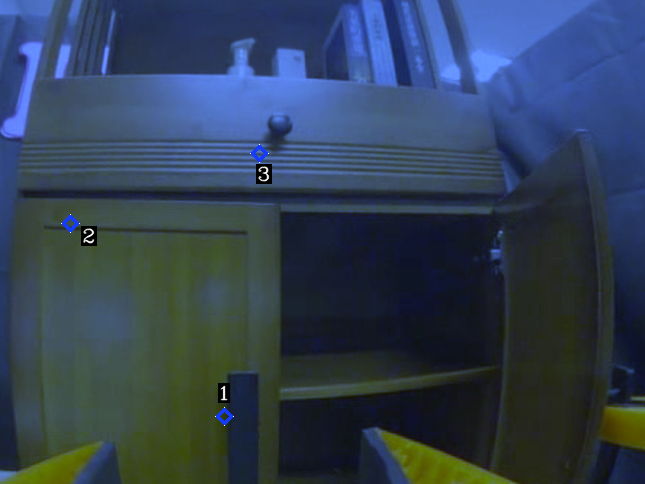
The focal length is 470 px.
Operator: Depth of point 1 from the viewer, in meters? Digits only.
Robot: 0.461
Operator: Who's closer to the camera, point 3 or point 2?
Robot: point 2
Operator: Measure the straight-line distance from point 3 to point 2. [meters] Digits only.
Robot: 0.227
